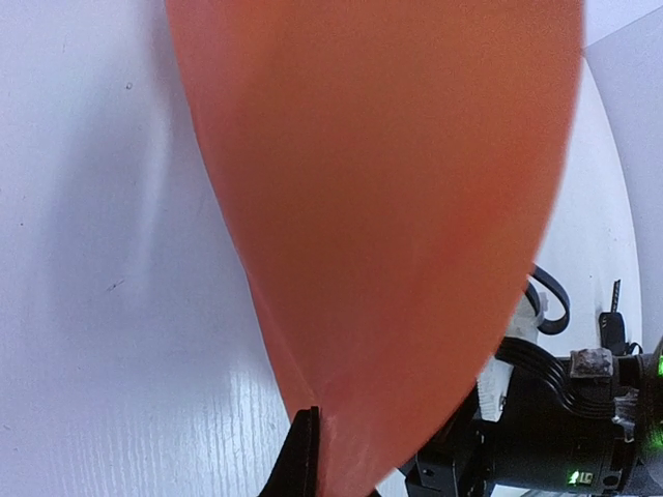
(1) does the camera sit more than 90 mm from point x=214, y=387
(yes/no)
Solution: Yes.
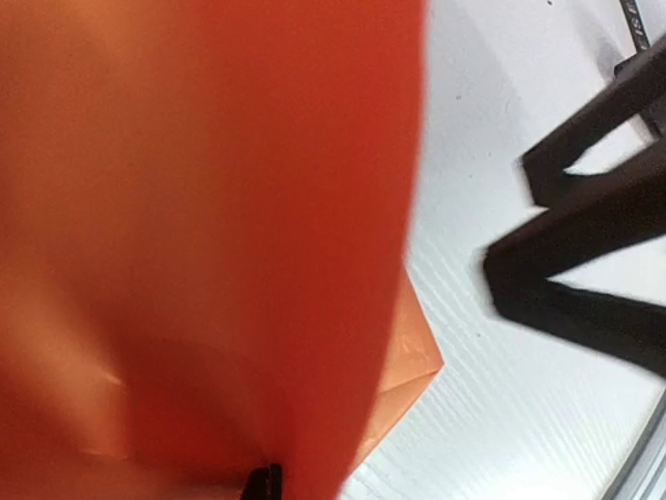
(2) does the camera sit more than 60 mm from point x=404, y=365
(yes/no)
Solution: Yes.
